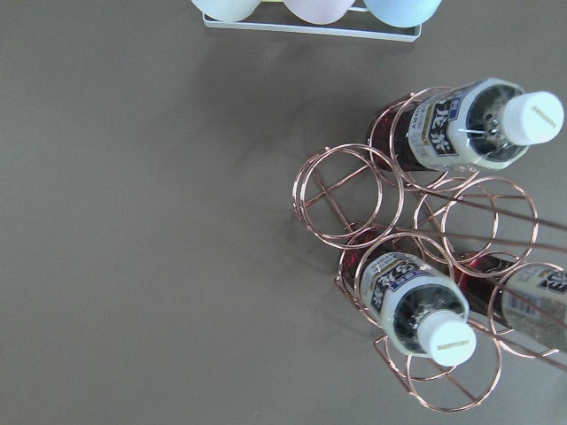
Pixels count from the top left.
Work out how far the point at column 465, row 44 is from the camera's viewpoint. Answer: 16.6 in
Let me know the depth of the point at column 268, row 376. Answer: 17.3 in
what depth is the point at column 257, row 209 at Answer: 16.6 in
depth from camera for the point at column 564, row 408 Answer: 18.4 in
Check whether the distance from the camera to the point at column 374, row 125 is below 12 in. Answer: no
